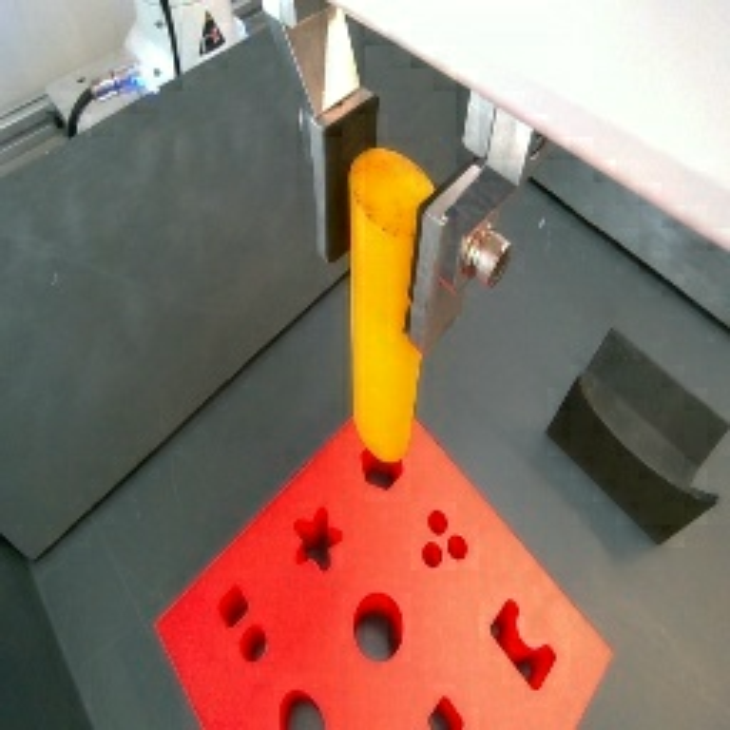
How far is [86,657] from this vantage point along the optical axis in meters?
0.35

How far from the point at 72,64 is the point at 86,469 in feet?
1.70

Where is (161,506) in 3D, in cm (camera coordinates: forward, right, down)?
(40.1, -17.6, 9.3)

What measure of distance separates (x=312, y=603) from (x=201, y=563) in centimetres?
11.6

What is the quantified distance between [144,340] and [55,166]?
124mm

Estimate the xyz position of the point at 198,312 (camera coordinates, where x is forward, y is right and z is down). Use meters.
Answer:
(0.428, -0.152, -0.040)

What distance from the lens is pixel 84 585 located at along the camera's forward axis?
370 millimetres

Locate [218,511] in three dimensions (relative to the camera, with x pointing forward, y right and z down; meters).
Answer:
(0.399, -0.124, 0.097)

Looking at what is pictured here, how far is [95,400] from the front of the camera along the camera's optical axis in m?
0.39

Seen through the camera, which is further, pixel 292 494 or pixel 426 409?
pixel 426 409

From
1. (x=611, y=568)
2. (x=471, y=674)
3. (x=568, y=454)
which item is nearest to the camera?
(x=471, y=674)

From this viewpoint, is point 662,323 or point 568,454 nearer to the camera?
point 568,454

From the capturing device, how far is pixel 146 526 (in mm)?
393

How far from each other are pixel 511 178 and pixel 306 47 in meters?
0.06

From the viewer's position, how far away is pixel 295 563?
1.095ft

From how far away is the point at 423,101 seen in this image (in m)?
0.54

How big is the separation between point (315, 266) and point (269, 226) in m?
0.06

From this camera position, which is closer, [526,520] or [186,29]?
[526,520]

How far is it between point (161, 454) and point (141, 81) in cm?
43.8

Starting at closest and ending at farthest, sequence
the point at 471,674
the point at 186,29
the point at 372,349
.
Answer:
1. the point at 372,349
2. the point at 471,674
3. the point at 186,29

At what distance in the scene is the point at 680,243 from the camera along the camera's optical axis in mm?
523

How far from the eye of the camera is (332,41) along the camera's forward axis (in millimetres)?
129

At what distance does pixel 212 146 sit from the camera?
418 mm
